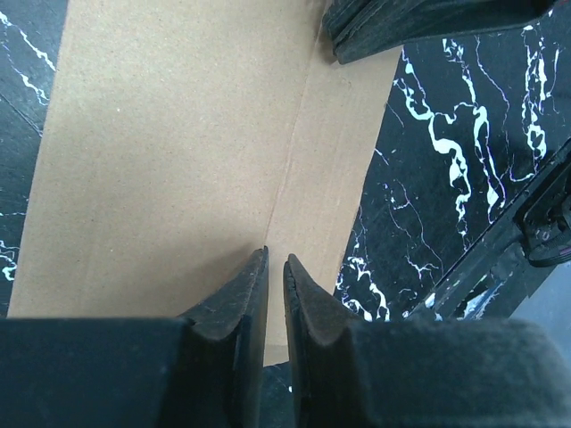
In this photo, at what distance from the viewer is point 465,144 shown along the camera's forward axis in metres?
0.286

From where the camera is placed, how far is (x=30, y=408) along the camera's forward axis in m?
0.029

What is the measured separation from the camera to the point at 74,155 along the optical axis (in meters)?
0.121

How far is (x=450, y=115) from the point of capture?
0.272 metres

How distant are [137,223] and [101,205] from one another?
1.4 centimetres

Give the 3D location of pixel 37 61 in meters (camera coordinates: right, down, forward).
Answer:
(-0.105, -0.067, 0.150)

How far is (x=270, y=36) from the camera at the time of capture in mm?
143

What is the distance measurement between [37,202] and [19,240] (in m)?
0.059

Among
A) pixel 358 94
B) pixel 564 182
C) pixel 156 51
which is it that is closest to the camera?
pixel 156 51

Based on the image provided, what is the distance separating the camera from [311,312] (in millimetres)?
82

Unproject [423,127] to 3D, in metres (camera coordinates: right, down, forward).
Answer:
(0.108, -0.066, 0.262)

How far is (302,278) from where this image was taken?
0.110 m

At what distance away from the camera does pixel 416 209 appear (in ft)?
0.911

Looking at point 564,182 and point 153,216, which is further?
point 564,182

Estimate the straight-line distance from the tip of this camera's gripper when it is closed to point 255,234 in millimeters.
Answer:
16

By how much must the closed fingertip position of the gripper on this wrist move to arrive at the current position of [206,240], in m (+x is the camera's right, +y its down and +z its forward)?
(-0.029, -0.009, -0.001)

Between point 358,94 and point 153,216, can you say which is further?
point 358,94

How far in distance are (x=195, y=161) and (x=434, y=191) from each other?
213 millimetres

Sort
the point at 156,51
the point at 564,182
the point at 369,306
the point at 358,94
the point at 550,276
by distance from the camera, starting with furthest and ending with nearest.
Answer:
1. the point at 550,276
2. the point at 564,182
3. the point at 369,306
4. the point at 358,94
5. the point at 156,51

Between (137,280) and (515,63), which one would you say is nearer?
(137,280)

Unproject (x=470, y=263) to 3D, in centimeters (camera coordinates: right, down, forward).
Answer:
(18.2, 4.5, 33.0)

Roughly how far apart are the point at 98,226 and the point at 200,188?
0.040m

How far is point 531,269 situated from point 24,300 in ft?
1.479

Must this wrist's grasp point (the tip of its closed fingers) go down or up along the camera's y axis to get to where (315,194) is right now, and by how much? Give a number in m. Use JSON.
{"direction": "up", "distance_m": 0.029}

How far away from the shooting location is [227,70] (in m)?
0.138

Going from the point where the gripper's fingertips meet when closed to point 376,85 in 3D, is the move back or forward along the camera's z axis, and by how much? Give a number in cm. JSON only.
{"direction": "forward", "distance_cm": 2.2}

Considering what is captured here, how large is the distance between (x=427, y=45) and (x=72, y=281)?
26.1cm
